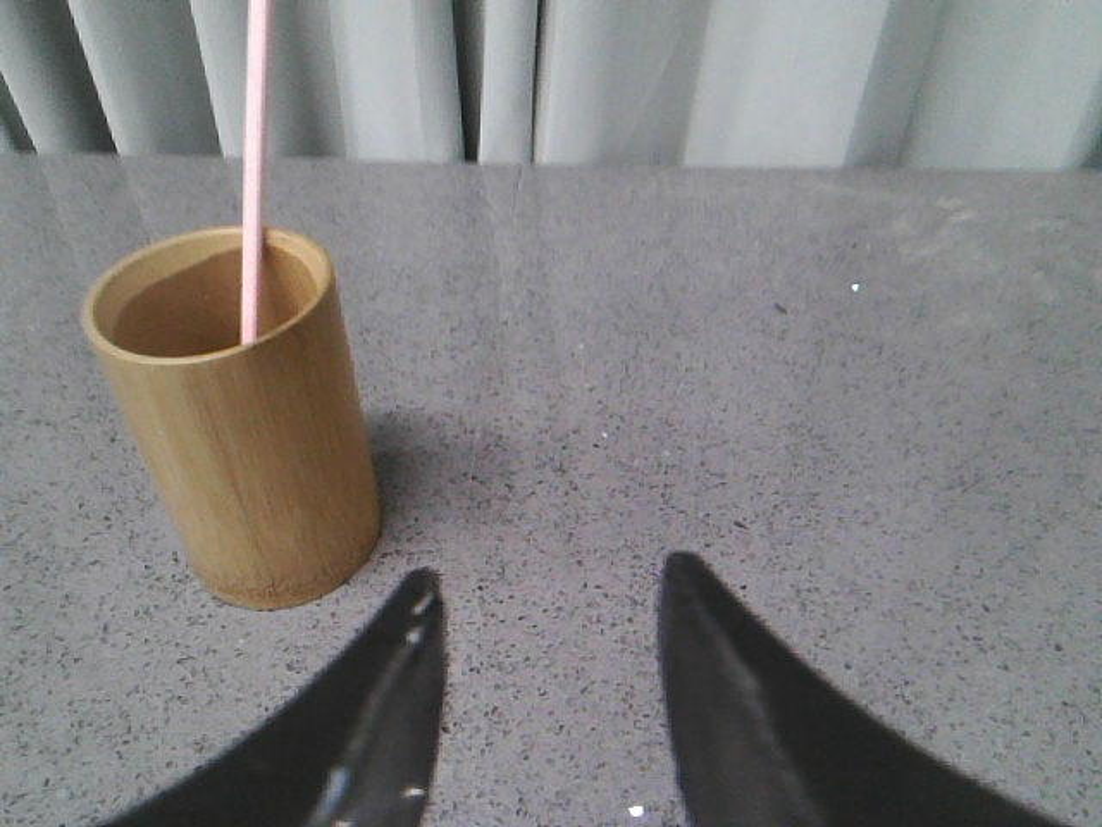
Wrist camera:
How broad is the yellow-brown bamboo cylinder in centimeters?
7.5 cm

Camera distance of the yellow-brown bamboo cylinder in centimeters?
27.7 cm

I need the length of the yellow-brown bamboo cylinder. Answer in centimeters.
14.7 cm

